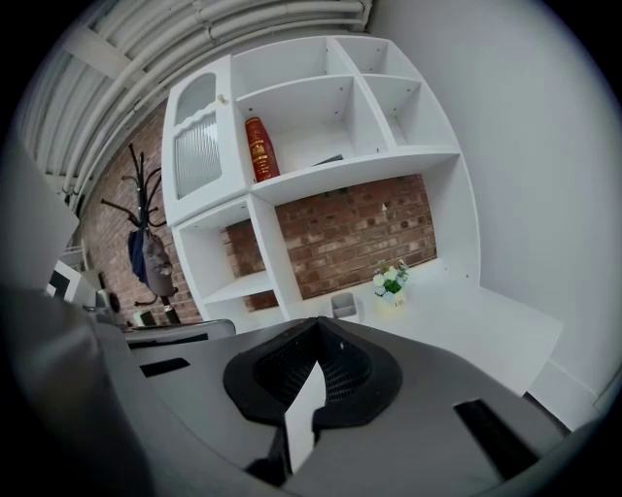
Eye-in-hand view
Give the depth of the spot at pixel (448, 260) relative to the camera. Roughly 54.2 centimeters
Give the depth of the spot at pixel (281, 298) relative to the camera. Roughly 37.4 centimeters
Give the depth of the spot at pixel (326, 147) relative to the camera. Roughly 55.0 centimeters
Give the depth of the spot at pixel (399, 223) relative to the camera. Roughly 65.6 centimeters
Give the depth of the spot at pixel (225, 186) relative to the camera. Roughly 31.8 centimeters
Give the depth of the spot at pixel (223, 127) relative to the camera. Roughly 29.3 centimeters
